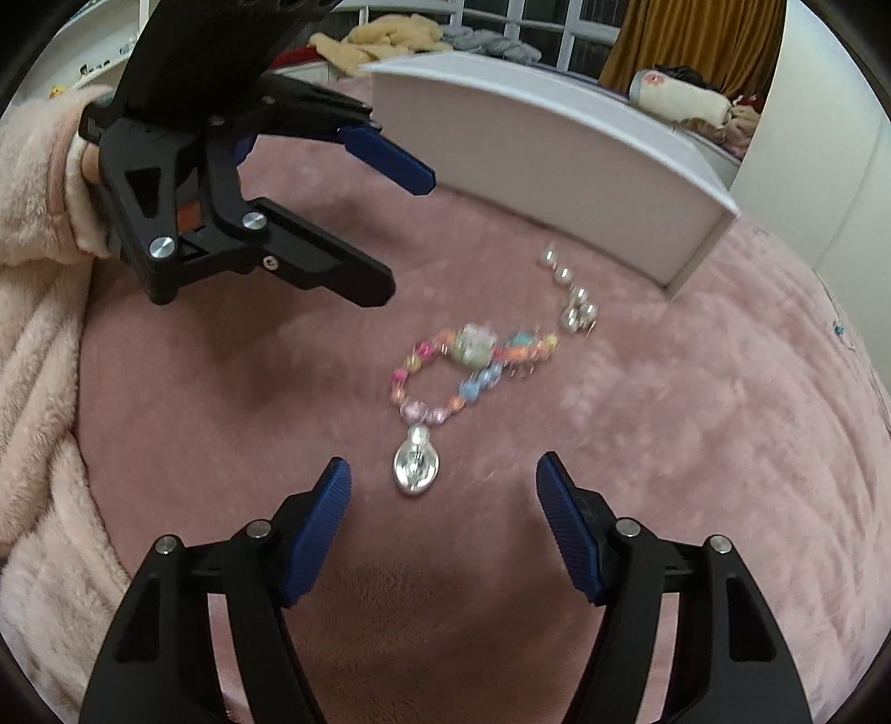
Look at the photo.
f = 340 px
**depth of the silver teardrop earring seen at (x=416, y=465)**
13.9cm

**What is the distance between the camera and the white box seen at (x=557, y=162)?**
19.6cm

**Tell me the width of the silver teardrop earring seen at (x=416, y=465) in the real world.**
2.0cm

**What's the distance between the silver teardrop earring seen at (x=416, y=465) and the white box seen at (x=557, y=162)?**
21.3cm

